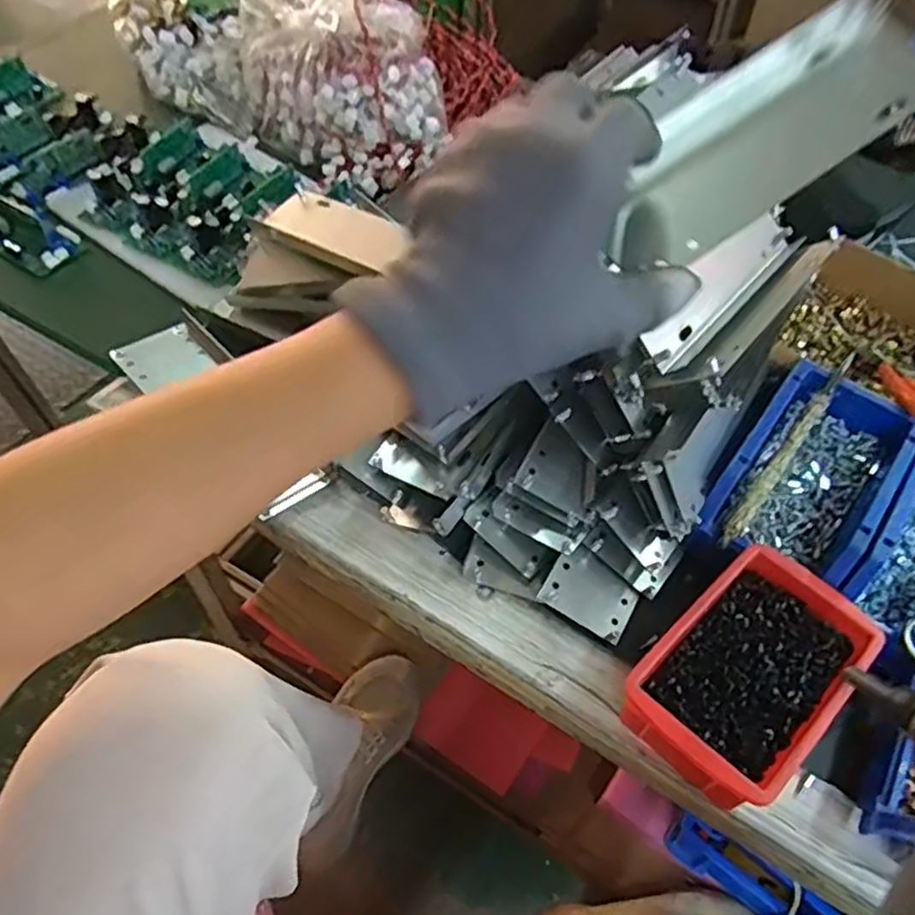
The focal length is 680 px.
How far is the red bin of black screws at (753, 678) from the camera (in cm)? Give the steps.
Opposite edges: (829, 585), (674, 770)
Physical span ≈ 14.8 cm
Span in pixels = √((829 − 674)² + (770 − 585)²) = 241 px
Depth = focal length × physical span ÷ span in pixels = 680 × 14.8 ÷ 241 = 41.8 cm
